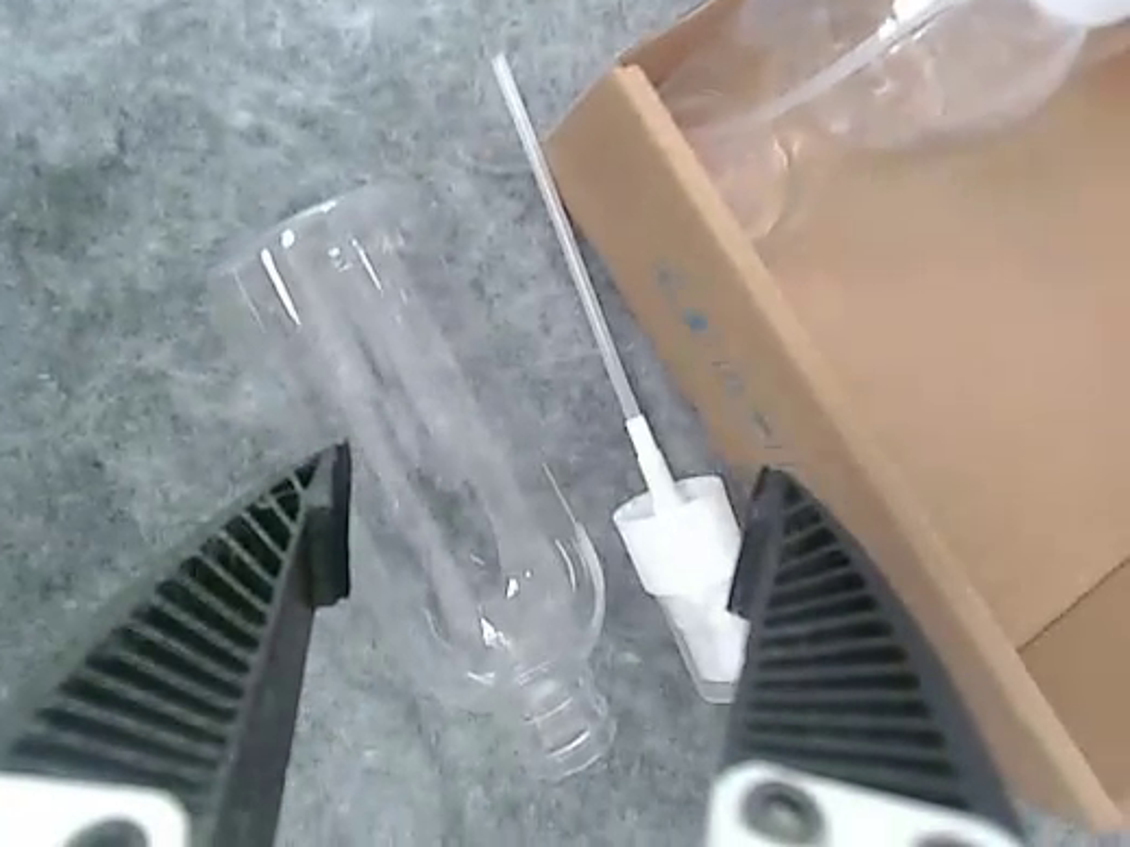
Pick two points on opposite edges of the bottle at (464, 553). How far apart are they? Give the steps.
Physical size ~ 14.3 cm
Edge pixels: (296, 214), (573, 772)
Size in pixels = sqrt((573 - 296)**2 + (772 - 214)**2) = 623 px
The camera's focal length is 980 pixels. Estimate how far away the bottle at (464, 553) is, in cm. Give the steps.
Depth = focal length * physical size / size in pixels = 980 * 14.3 / 623 = 22.5 cm
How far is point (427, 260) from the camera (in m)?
0.24
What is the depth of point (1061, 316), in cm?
27.9
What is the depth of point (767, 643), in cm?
9.8
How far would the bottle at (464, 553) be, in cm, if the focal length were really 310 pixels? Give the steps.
Depth = focal length * physical size / size in pixels = 310 * 14.3 / 623 = 7.1 cm
